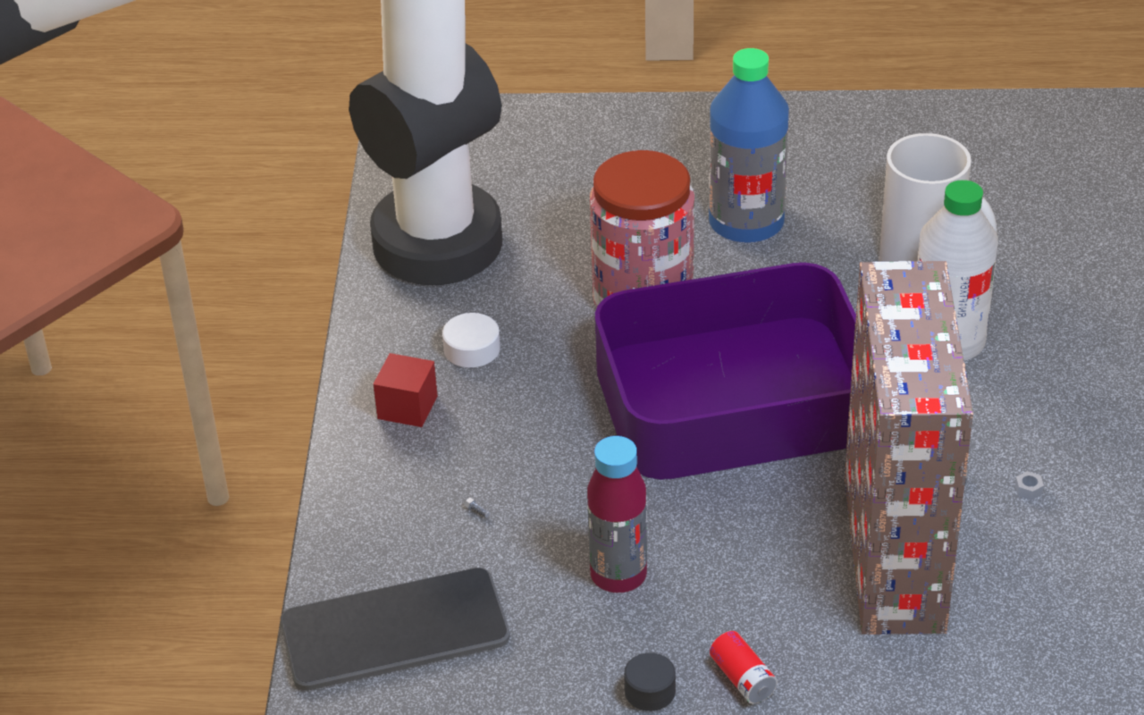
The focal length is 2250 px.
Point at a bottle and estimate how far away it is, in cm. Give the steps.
Location: (748, 153)
Opposite edges: (709, 144), (786, 145)
Apparent size = √((786 - 709)² + (145 - 144)²) = 77 px
Physical size ≈ 6.6 cm
Depth = focal length · physical size / apparent size = 2250 · 6.6 / 77 = 192.9 cm
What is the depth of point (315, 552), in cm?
173.1
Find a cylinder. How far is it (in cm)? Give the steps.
Location: (471, 340)
Opposite edges: (443, 340), (499, 340)
Apparent size = 499 - 443 = 56 px
Physical size ≈ 4.6 cm
Depth = focal length · physical size / apparent size = 2250 · 4.6 / 56 = 184.8 cm
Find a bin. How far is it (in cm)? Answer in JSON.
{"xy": [728, 368], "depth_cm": 186.8}
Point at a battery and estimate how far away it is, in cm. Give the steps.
Location: (743, 667)
Opposite edges: (718, 637), (768, 696)
Apparent size = √((768 - 718)² + (696 - 637)²) = 77 px
Physical size ≈ 5.6 cm
Depth = focal length · physical size / apparent size = 2250 · 5.6 / 77 = 163.6 cm
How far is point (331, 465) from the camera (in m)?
1.802
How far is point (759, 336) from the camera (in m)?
1.897
